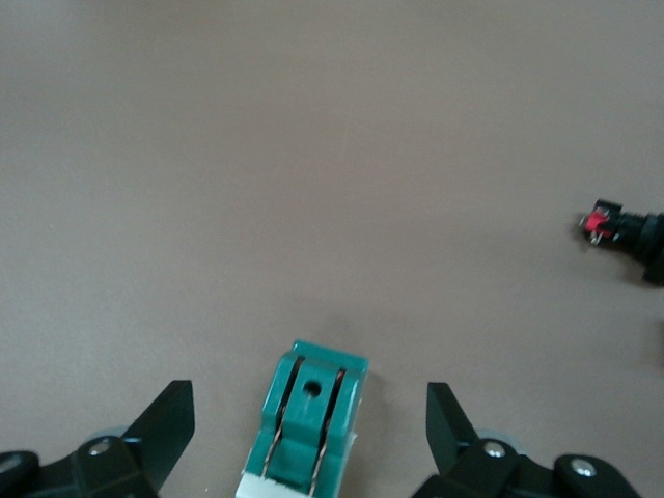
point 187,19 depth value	46 cm
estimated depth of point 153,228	30 cm
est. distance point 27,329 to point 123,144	17 cm
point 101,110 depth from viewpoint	38 cm
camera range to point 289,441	19 cm
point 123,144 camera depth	35 cm
